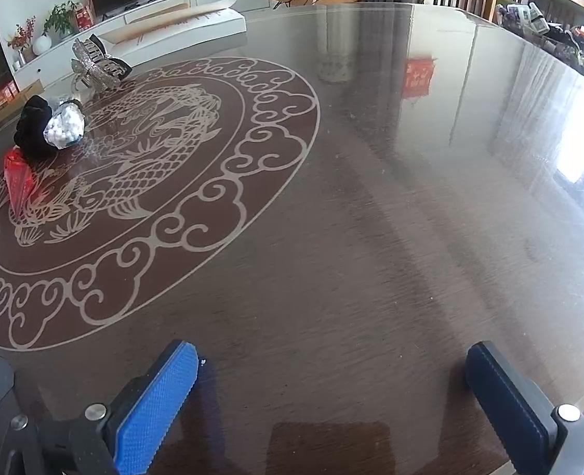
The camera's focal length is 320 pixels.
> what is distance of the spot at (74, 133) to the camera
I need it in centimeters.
23.1
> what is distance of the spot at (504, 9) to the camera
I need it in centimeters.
58.7
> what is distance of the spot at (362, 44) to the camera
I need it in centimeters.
32.0
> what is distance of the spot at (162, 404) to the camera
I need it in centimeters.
8.5
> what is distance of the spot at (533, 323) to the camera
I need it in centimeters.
11.0
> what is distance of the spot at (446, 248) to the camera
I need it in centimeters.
14.0
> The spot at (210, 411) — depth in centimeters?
10.6
